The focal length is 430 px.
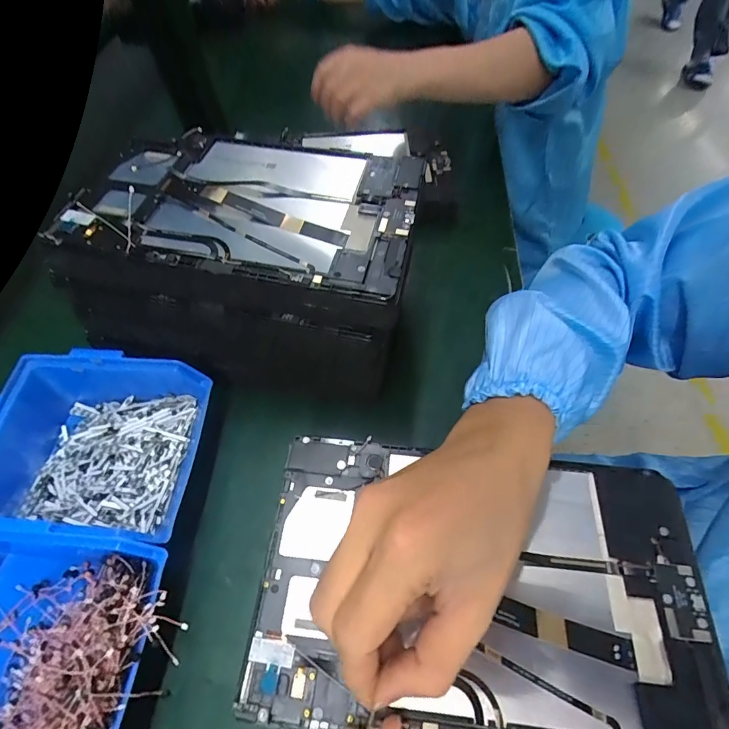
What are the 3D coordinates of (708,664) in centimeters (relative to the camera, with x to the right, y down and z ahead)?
(17.4, 15.2, 21.7)

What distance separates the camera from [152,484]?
31.0 cm

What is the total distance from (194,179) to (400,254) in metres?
0.173

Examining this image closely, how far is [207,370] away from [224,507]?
4.28 inches

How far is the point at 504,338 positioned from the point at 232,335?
0.186 m

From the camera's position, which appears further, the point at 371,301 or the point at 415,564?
the point at 371,301

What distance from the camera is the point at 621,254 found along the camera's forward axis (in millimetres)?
319

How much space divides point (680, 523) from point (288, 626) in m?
0.234

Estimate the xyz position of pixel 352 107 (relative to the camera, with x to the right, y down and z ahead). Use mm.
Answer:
(-13, -264, 440)

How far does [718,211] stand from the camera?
29.3 centimetres

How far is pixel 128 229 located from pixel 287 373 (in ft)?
0.467

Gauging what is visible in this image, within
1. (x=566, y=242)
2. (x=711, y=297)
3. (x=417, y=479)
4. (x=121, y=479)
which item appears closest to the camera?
(x=417, y=479)

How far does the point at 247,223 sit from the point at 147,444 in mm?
180

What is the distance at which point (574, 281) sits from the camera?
0.313 meters

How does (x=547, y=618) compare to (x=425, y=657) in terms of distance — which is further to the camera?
(x=547, y=618)

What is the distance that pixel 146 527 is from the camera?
29.8cm

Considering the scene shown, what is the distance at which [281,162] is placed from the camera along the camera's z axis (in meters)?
0.331

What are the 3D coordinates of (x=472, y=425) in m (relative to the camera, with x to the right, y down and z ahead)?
(0.061, 0.035, 0.244)

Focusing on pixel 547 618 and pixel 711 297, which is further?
pixel 711 297

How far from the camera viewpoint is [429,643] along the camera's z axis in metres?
0.188

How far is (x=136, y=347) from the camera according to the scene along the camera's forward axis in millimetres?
346

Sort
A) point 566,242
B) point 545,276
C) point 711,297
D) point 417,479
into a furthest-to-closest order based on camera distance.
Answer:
point 566,242 > point 545,276 > point 711,297 > point 417,479

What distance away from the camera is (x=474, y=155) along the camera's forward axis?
572 mm
